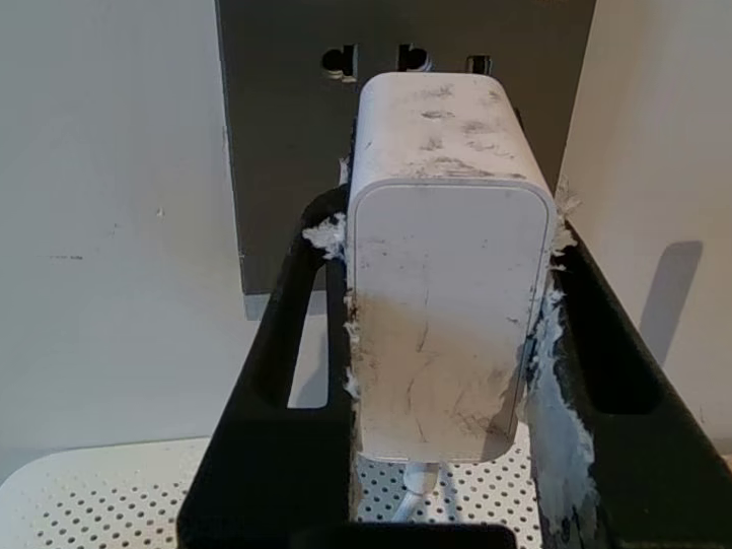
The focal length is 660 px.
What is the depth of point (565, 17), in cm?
14.4
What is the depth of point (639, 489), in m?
0.070
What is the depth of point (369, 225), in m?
0.093
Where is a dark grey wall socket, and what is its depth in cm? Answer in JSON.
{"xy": [336, 19], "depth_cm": 13.9}
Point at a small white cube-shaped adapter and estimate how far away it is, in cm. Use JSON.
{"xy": [452, 217], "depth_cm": 9.3}
